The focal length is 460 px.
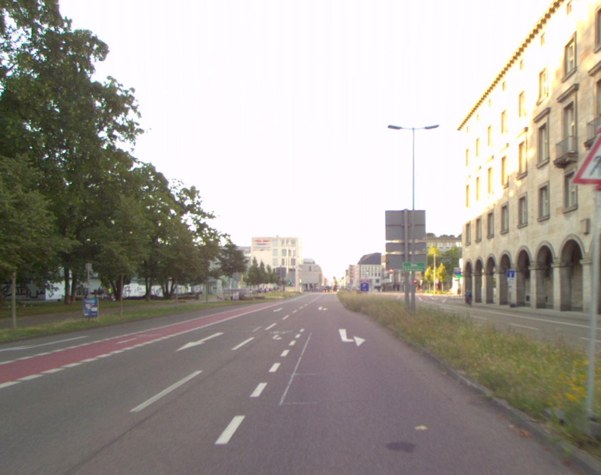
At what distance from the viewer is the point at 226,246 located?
184 feet

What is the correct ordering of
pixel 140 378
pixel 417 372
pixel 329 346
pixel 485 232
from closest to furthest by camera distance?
1. pixel 417 372
2. pixel 140 378
3. pixel 329 346
4. pixel 485 232

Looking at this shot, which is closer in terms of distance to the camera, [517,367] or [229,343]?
[517,367]

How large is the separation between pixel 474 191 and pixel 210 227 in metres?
29.5

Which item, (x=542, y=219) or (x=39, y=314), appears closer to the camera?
(x=39, y=314)

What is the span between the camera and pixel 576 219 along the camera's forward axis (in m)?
27.4

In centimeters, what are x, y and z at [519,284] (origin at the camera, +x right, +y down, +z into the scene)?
(1763, 383, 3595)

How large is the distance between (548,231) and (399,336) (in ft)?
75.0

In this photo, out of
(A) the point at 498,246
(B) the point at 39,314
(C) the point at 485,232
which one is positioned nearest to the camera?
(B) the point at 39,314

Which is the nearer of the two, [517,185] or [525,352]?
[525,352]

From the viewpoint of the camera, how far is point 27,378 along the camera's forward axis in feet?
30.8

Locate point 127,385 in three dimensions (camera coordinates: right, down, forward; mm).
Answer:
(-3163, 2746, 8433)

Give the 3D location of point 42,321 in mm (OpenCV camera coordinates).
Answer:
(-13558, 4529, 24833)

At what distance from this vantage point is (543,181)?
32026 mm

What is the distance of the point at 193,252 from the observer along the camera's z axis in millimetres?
37368

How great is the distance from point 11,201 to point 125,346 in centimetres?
843

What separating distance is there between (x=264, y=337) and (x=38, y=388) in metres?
8.05

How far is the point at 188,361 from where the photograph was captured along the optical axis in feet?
35.7

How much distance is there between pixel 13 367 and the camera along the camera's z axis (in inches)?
436

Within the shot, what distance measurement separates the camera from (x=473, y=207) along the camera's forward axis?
1918 inches

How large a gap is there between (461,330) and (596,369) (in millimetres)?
6040

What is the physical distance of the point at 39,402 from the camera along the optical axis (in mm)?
7254

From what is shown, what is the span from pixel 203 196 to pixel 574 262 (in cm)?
4011
